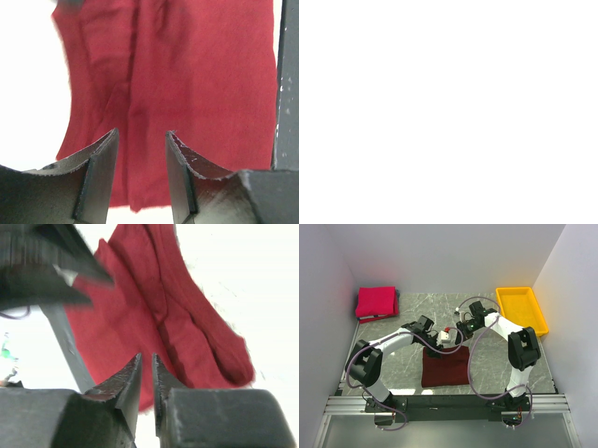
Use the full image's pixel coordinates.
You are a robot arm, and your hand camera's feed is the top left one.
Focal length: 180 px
what is distance of the dark upright bar located at (287, 84) to the camera
Give it in millimetres.
About 247 mm
Where does the dark upright bar located at (287, 84) sit laterally compared with the fingertips (millimetres)?
194 mm right
